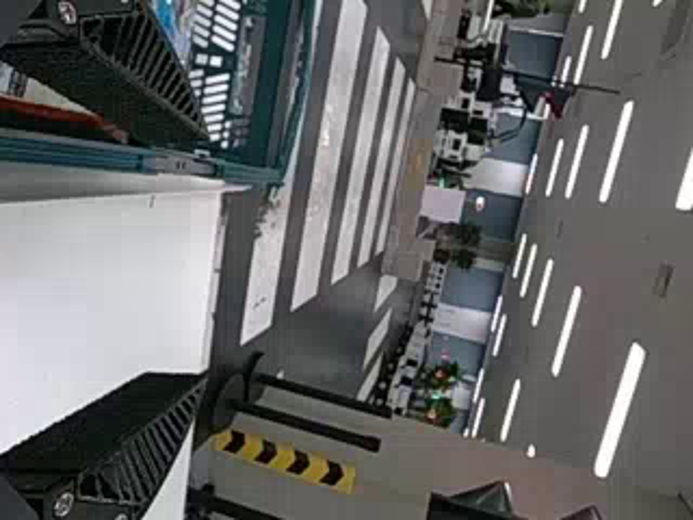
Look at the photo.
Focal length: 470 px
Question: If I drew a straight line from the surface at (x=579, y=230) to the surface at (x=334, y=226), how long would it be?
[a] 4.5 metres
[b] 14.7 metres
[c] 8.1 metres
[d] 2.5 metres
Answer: a

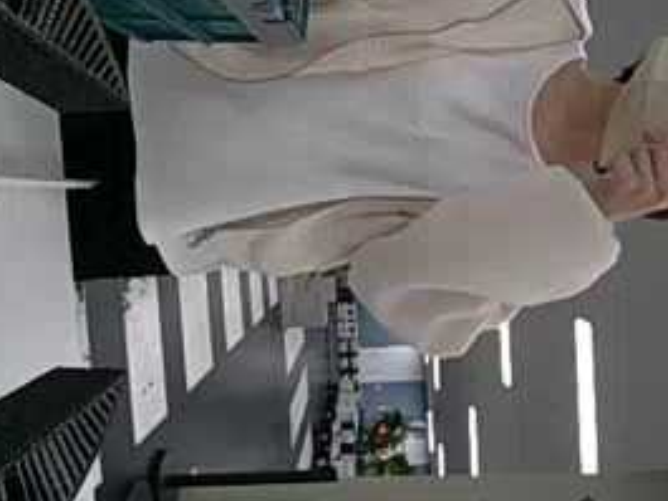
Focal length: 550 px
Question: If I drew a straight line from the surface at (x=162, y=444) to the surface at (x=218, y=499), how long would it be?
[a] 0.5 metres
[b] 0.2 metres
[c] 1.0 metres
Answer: a

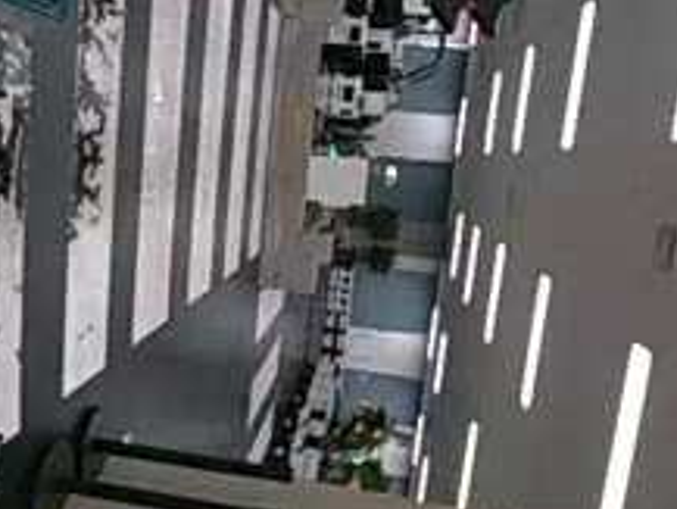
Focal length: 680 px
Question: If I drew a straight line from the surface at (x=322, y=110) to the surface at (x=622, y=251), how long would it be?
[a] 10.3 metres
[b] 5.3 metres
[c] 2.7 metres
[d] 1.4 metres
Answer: b

